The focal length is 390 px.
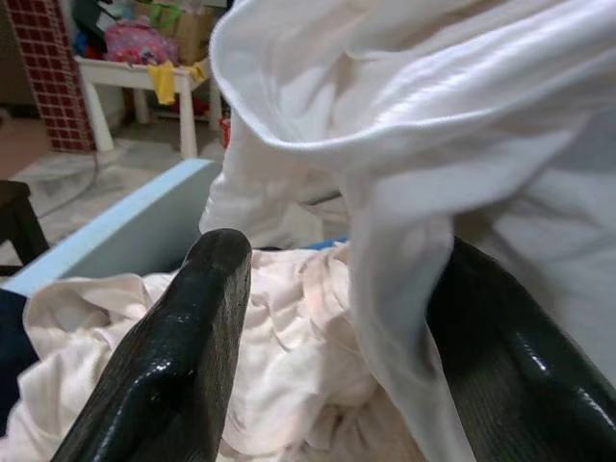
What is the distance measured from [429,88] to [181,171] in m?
0.361

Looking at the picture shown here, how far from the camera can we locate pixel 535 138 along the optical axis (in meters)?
0.068

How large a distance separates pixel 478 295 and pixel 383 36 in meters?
0.059

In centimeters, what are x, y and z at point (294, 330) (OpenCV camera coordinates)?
(-1.0, 5.7, 22.6)

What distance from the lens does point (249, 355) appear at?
8.39 inches

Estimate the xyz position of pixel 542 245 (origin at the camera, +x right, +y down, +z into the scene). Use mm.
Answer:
(51, 3, 86)

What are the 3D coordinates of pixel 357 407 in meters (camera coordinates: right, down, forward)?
(0.025, 0.096, 0.212)

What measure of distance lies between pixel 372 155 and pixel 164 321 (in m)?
0.043

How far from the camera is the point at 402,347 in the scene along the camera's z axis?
0.268ft

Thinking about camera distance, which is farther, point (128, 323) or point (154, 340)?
point (128, 323)

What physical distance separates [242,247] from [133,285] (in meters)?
0.182

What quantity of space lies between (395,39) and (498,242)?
5.1 centimetres

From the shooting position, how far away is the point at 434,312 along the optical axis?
0.079m

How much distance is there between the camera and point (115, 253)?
29.8 cm

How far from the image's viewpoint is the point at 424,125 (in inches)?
2.58

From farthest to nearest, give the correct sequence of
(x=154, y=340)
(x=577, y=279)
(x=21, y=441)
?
(x=21, y=441) → (x=577, y=279) → (x=154, y=340)

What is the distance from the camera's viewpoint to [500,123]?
0.211 feet

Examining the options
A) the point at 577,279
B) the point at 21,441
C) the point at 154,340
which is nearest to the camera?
the point at 154,340

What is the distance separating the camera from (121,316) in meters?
0.218

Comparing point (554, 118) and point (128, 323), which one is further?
point (128, 323)

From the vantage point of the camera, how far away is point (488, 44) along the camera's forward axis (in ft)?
0.209
